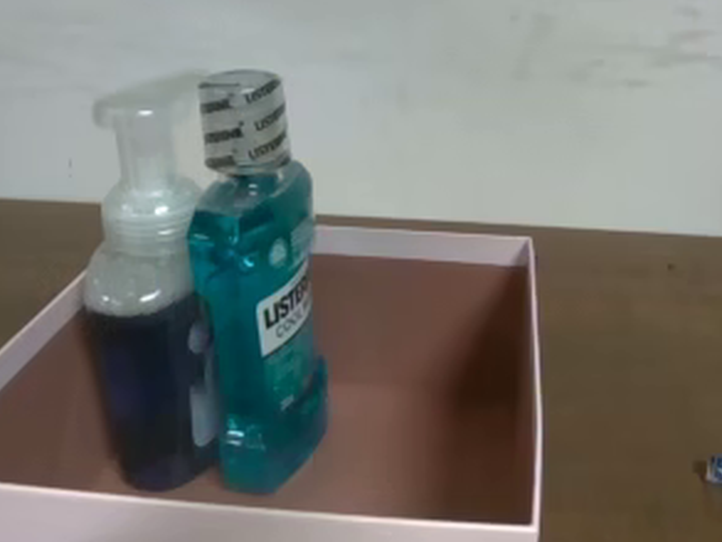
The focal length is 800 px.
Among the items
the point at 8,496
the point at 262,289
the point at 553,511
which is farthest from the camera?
the point at 553,511

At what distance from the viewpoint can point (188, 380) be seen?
0.339 m

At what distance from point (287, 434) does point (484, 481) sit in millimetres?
92

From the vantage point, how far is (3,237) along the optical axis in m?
0.621

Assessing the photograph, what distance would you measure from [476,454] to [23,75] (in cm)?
47.5

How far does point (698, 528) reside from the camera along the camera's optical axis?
0.328 m

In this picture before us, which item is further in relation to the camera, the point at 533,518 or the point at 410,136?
the point at 410,136

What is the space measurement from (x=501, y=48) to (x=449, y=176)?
104 mm

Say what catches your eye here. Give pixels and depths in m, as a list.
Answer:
- plain white wall (629,11): 0.541 m

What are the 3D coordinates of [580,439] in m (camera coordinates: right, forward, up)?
(0.109, 0.386, -0.084)

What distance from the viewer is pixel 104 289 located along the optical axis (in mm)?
322

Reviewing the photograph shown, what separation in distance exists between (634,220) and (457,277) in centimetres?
27.9

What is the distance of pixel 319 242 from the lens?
1.290 feet

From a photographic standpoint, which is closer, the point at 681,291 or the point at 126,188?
the point at 126,188

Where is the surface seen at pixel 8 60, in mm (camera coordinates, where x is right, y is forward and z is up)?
(-268, 640, 161)

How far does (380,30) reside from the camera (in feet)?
1.897

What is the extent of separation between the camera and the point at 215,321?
12.58 inches

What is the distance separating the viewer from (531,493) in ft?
0.747
